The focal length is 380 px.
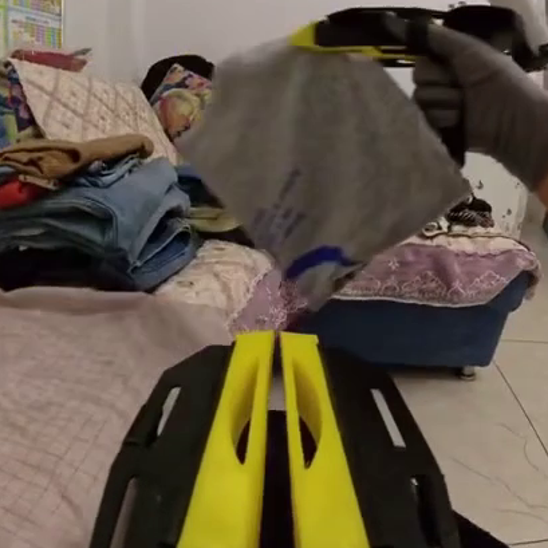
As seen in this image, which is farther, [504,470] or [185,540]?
[504,470]

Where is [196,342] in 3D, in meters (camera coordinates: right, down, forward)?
(-0.126, 0.108, 0.594)

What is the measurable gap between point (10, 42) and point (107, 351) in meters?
1.816

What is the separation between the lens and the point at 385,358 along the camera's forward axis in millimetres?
1291

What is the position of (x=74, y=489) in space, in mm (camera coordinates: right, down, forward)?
(-204, 208, 304)

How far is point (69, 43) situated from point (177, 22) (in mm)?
713

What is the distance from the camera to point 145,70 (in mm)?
2254

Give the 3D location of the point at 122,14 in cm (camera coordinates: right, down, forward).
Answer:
(-95.9, -170.9, 204.5)

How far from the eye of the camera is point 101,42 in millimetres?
2019

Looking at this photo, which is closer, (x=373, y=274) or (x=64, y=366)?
(x=64, y=366)

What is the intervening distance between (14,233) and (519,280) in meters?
1.323

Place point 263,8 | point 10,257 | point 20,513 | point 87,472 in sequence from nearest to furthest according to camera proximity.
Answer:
point 20,513
point 87,472
point 10,257
point 263,8

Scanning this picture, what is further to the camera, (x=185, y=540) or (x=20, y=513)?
(x=20, y=513)

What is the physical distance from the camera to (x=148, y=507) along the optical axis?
0.206 feet

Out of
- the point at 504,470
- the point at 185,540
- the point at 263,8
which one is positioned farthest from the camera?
the point at 263,8

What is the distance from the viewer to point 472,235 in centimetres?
109.9

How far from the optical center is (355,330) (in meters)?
1.216

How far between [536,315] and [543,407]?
872mm

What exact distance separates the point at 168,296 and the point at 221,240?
15.39 inches

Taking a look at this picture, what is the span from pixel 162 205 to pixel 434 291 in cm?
81.4

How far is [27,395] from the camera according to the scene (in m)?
0.410

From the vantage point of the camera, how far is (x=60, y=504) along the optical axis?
11.18 inches

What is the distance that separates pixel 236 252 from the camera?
0.987 meters
